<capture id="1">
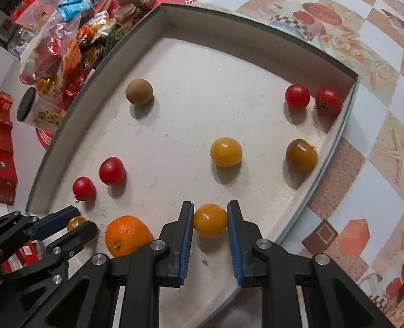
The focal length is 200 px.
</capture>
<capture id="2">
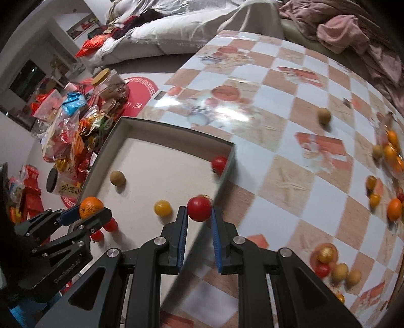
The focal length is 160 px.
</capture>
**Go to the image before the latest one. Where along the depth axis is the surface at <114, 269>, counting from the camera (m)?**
Roughly 0.067 m from the viewpoint.

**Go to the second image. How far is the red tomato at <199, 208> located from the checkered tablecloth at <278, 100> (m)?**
Best guess: 0.222 m.

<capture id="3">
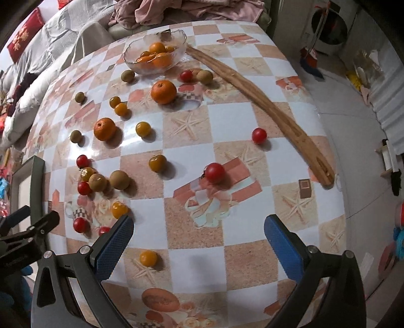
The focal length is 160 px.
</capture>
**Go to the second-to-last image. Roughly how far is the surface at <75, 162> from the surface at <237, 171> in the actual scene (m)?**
Straight line: 0.608 m.

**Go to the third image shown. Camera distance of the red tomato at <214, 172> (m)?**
Maybe 0.167 m.

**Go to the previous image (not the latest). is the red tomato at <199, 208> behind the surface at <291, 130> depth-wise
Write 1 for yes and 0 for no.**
0

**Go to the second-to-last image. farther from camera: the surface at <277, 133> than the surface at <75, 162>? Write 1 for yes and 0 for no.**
0

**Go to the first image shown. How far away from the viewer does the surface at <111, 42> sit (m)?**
Roughly 0.377 m from the viewpoint.

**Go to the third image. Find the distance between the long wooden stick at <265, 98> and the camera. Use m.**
That's 0.196 m.

